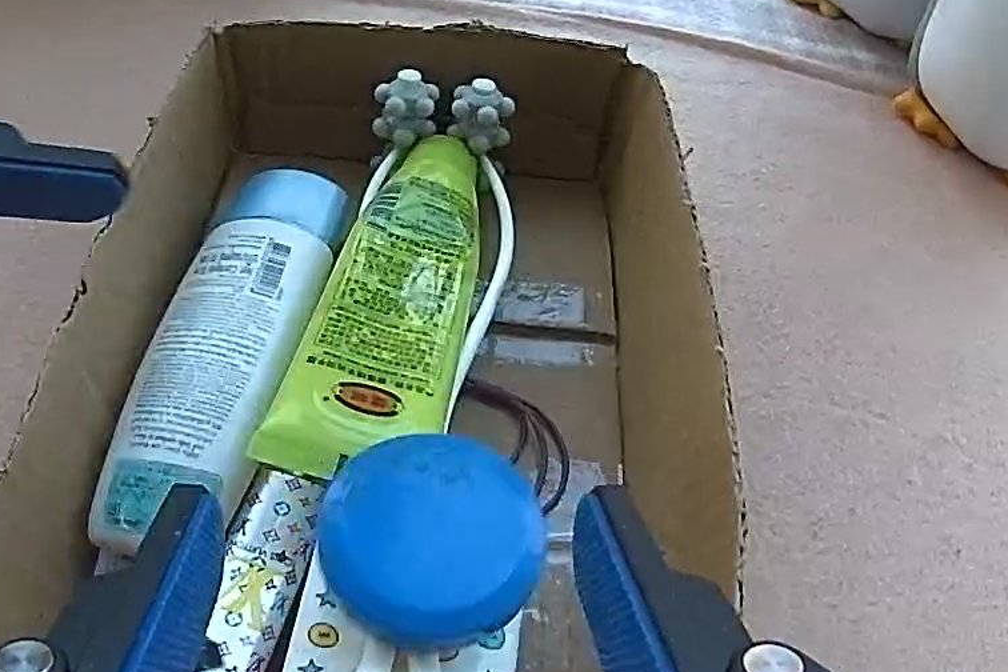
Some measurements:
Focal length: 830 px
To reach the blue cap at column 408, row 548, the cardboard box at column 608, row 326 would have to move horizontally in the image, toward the left.
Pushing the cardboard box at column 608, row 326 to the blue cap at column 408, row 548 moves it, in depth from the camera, closer
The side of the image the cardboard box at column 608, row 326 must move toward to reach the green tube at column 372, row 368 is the left.
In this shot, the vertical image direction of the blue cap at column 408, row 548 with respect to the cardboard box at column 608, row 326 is down.
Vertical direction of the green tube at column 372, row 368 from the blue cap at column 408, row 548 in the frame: up
